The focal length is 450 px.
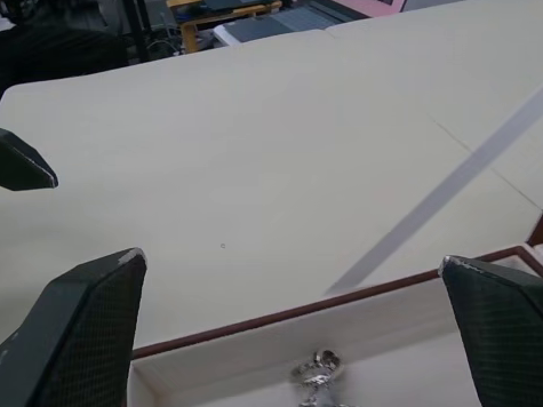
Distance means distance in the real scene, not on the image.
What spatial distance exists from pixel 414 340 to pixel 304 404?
0.05 meters

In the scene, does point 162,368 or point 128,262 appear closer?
point 128,262

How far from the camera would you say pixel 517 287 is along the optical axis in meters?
0.07

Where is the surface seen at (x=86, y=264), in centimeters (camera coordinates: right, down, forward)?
(-3.5, 1.2, 8.3)

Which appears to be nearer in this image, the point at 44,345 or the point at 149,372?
the point at 44,345

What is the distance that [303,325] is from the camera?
170 millimetres

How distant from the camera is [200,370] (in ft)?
0.56

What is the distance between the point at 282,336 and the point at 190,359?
36 mm

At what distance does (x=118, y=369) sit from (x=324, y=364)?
4.48 inches

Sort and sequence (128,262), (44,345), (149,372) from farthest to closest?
1. (149,372)
2. (128,262)
3. (44,345)

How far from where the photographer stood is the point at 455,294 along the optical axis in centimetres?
9.6

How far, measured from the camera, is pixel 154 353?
160 mm

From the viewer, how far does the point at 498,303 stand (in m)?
0.08

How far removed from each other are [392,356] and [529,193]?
16.4 cm

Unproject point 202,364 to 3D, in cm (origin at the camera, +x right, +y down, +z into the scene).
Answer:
(-2.7, 6.2, 16.8)

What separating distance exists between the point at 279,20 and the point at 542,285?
3.719 ft

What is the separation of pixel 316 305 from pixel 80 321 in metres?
0.12

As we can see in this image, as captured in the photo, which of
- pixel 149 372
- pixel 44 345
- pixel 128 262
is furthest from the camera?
pixel 149 372

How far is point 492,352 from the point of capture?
82mm

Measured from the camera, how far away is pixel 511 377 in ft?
0.25

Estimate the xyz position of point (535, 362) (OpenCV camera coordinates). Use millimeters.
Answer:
(42, 25, 70)

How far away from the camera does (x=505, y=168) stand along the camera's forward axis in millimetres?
304
